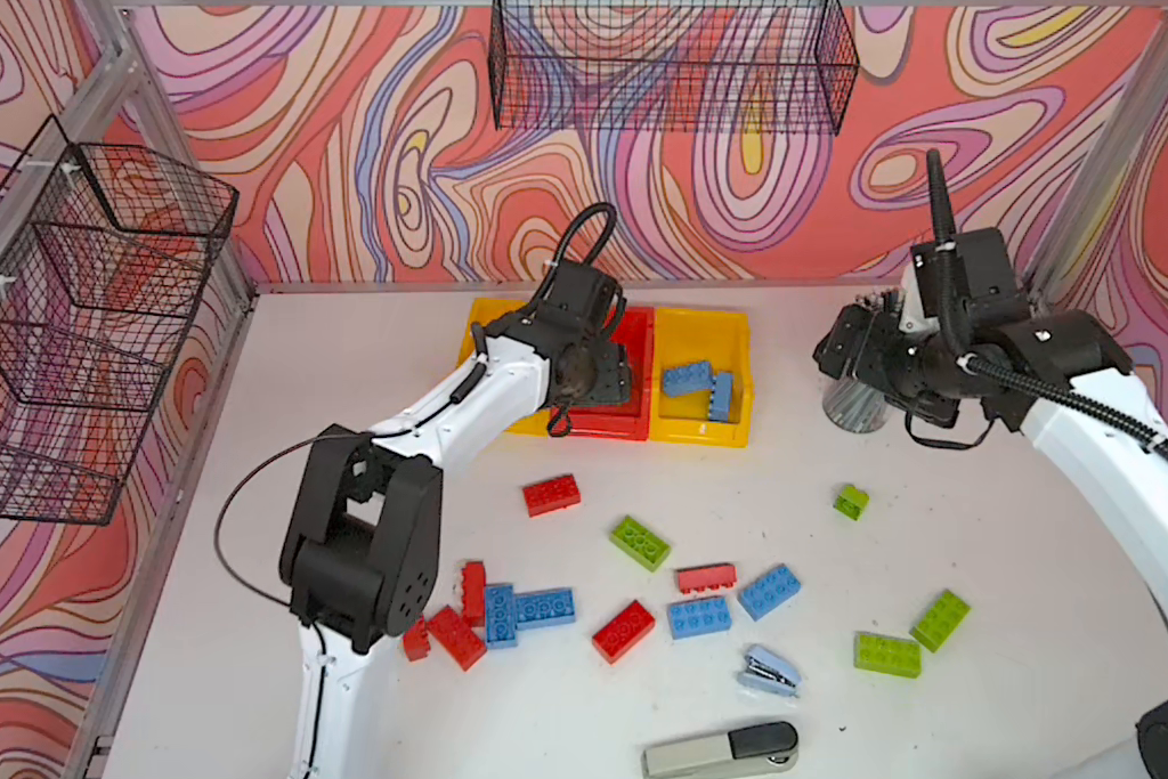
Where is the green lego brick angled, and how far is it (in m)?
(946, 614), 0.901 m
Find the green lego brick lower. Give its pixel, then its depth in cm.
(895, 657), 86.7 cm
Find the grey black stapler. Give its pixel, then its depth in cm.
(769, 745), 78.0 cm
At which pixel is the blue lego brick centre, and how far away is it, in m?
(700, 615), 0.902 m
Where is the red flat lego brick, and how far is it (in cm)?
(698, 577), 92.5 cm
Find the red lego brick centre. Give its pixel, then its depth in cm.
(614, 638), 87.8 cm
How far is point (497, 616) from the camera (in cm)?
90.6
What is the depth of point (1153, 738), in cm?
48.4
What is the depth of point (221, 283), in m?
1.23
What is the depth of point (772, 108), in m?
1.07
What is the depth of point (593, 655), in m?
0.89
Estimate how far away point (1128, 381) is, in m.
0.53
